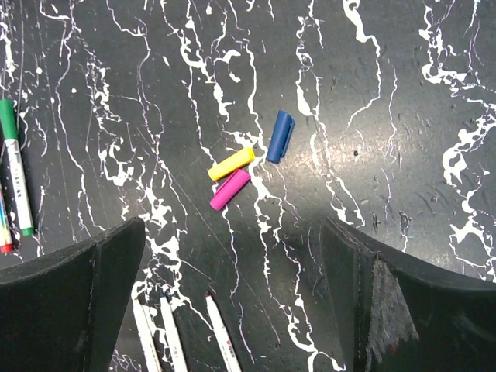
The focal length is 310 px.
If you stood in front of the camera looking at it, would the green cap @ 8,116 be on your left?
Answer:
No
In a horizontally flipped copy of this photo, is the yellow cap @ 245,155 to the right or left of the green cap @ 8,116?
Answer:
Left
